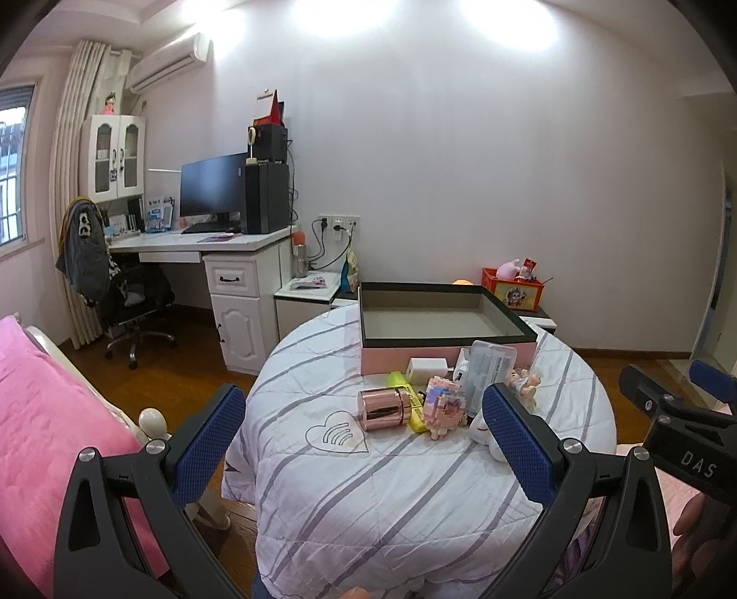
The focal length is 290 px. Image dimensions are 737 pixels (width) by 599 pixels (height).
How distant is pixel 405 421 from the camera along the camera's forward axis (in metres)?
0.299

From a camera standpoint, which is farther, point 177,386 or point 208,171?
point 208,171

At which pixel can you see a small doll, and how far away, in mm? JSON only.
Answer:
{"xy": [524, 383], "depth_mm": 322}

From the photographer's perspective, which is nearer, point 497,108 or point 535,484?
point 535,484

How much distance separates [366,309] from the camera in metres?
0.594

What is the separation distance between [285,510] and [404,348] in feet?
0.836

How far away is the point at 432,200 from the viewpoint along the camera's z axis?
1495mm

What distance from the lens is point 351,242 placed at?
1.629 metres

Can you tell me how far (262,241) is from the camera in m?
1.217

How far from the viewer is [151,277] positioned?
4.772 ft

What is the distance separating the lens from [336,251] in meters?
1.656

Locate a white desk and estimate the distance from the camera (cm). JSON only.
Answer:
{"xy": [201, 248], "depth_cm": 119.2}

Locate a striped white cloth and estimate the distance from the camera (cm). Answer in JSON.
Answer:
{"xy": [391, 485], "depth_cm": 22.6}

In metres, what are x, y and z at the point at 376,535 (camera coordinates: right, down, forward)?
(0.008, 0.201, 0.183)

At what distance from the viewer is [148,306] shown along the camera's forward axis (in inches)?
54.74

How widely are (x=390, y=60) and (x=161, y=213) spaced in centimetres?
191.2

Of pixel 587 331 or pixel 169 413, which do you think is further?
pixel 587 331

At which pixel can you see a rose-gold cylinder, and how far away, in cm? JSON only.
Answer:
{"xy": [382, 409], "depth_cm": 28.8}

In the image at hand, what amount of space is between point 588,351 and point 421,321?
1.904 meters

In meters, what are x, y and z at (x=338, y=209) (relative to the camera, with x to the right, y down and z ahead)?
(-0.168, -0.517, 1.582)

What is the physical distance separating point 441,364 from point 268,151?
1.354 metres

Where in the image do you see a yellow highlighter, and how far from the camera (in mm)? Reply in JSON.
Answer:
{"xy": [417, 419], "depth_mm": 301}

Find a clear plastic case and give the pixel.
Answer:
[489, 373]
